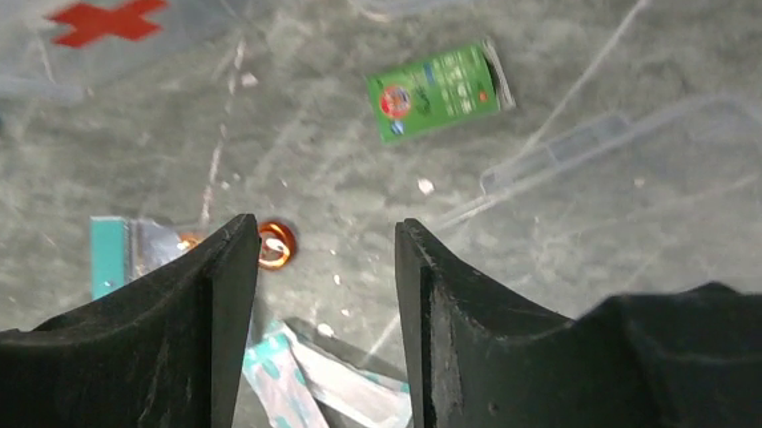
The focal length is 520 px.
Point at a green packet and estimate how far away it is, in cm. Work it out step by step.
Pixel: (459, 85)
Opposite edges: (375, 111), (503, 72)
Span in pixels = √((503 − 375)² + (111 − 72)²) = 134 px
Physical span ≈ 6.3 cm
Depth = focal length × physical span ÷ span in pixels = 520 × 6.3 ÷ 134 = 24.4 cm
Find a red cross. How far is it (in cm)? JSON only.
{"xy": [92, 23], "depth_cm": 24.0}
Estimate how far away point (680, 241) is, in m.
0.234
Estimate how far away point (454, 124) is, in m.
0.259
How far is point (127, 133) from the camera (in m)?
0.311
